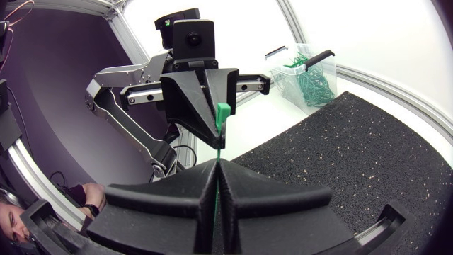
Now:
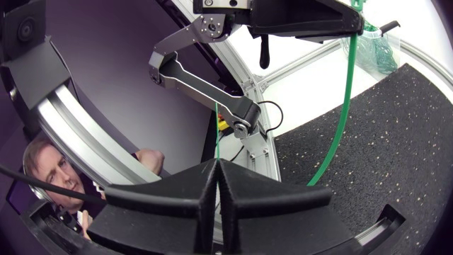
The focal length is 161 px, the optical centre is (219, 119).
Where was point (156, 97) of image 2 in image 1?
[112, 130]
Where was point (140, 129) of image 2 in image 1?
[95, 161]
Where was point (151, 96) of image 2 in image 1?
[106, 129]
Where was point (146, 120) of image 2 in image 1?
[101, 153]
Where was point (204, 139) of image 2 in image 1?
hidden
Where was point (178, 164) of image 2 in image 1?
hidden
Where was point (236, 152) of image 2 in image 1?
hidden
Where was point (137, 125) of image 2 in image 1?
[93, 156]
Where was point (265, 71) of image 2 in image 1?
hidden
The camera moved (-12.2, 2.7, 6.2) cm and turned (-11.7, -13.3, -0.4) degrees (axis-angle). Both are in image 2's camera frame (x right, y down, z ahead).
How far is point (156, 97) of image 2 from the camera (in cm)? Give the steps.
In image 1: (112, 130)
Lens distortion: too large to triangulate
Depth ≈ 159.3 cm
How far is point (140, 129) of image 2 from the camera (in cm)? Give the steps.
In image 1: (95, 161)
Lens distortion: too large to triangulate
Depth ≈ 129.6 cm
